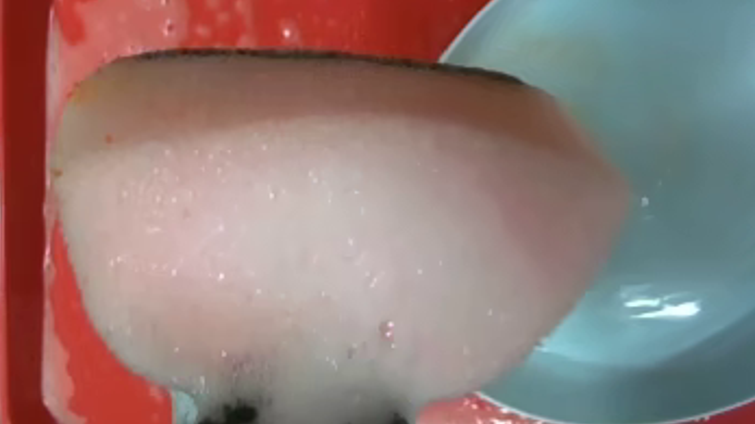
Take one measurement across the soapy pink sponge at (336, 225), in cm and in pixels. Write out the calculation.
Physical span ≈ 3.8 cm
Edges: (328, 392), (346, 57)
Span in pixels = √((346 − 328)² + (392 − 57)²) = 335 px
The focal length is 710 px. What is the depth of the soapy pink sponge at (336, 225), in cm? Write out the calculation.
Distance = focal length × physical span ÷ span in pixels = 710 × 3.8 ÷ 335 = 8.1 cm
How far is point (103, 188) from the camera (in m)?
0.082
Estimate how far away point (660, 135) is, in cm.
22.7
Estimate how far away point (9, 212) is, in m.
0.219
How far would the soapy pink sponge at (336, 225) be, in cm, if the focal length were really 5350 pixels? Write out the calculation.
Distance = focal length × physical span ÷ span in pixels = 5350 × 3.8 ÷ 335 = 60.7 cm
